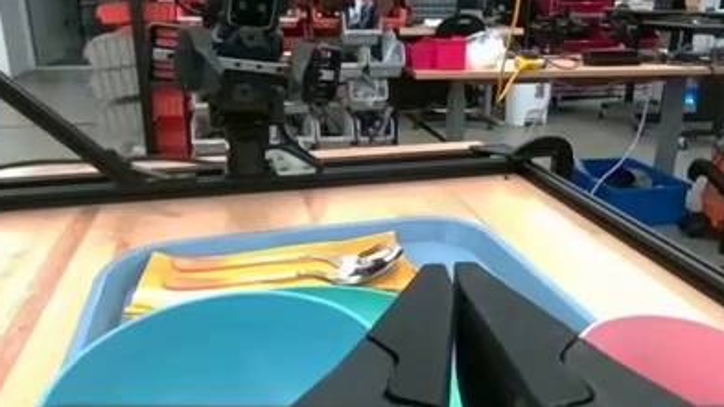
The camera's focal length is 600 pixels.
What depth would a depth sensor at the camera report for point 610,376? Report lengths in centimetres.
~6.4 centimetres
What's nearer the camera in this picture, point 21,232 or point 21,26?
Point 21,232
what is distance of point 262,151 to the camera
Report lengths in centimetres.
~74.6 centimetres
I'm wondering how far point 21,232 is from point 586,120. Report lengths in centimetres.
~427.4 centimetres
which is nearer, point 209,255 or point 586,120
Point 209,255
